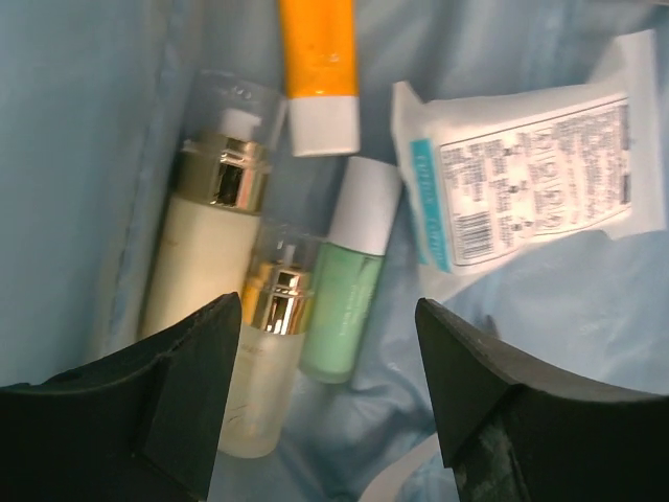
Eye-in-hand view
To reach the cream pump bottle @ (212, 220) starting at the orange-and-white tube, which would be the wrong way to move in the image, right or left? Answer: right
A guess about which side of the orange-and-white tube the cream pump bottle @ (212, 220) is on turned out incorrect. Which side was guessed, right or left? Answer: right
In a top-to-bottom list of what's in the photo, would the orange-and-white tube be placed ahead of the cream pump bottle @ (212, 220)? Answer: yes
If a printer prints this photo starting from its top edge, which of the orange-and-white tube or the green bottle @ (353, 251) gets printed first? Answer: the orange-and-white tube
